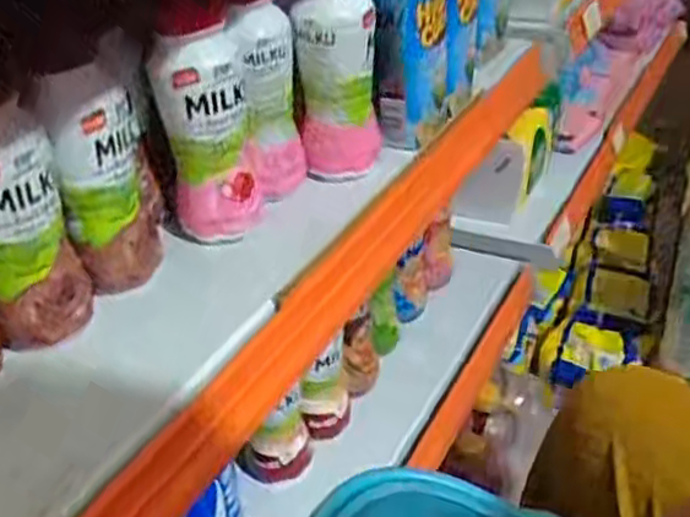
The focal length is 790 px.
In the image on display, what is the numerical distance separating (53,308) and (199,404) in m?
0.090

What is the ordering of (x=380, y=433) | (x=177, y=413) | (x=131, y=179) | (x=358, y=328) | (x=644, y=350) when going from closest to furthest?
(x=177, y=413)
(x=131, y=179)
(x=358, y=328)
(x=380, y=433)
(x=644, y=350)

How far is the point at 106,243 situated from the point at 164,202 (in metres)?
0.077

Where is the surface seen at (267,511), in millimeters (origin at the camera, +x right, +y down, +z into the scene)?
(-71, 231, 718)

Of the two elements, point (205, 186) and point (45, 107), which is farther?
point (205, 186)

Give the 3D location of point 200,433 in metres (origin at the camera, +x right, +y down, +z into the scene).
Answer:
(-0.067, 0.081, 0.363)

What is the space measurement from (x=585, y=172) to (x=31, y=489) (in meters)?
0.910

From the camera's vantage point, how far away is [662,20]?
1.427 metres

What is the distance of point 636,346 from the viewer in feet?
3.524

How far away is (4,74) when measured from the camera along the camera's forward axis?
0.362m

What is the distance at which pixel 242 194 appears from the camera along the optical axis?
0.462 metres

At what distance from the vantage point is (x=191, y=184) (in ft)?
1.485

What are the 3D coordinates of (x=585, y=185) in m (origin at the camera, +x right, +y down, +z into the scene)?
(0.334, -0.101, 1.103)

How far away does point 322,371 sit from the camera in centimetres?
62.3

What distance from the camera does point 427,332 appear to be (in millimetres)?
782

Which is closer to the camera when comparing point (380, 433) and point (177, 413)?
point (177, 413)

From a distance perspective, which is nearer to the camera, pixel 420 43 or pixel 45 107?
pixel 45 107

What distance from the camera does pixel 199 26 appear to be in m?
0.421

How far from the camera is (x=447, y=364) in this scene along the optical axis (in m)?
0.763

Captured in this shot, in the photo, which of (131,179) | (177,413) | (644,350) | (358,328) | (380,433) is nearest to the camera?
(177,413)

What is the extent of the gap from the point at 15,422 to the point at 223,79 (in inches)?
7.97

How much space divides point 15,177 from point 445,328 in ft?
1.718

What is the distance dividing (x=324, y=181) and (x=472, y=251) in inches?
16.16
